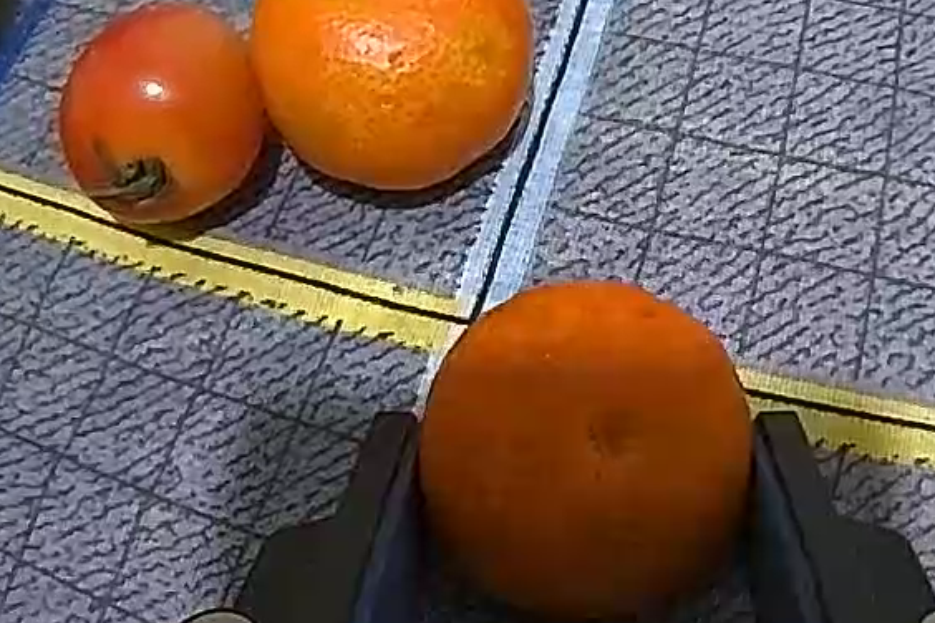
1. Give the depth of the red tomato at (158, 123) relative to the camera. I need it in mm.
131 mm, roughly.
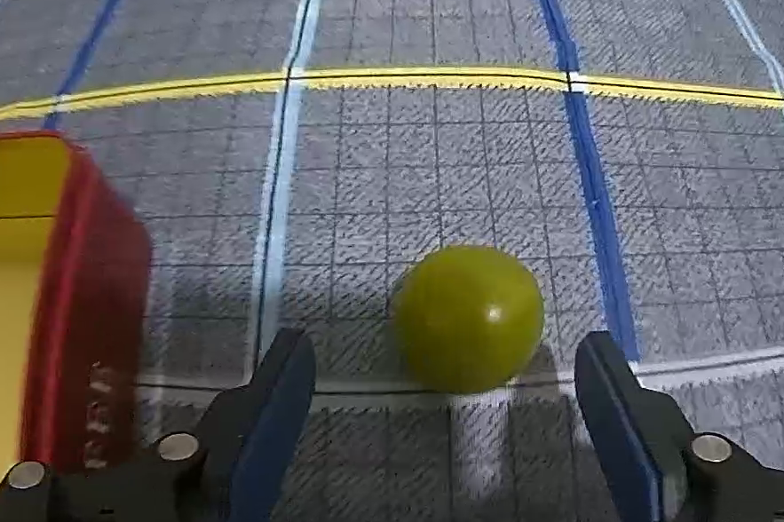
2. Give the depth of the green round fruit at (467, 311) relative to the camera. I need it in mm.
119 mm, roughly.
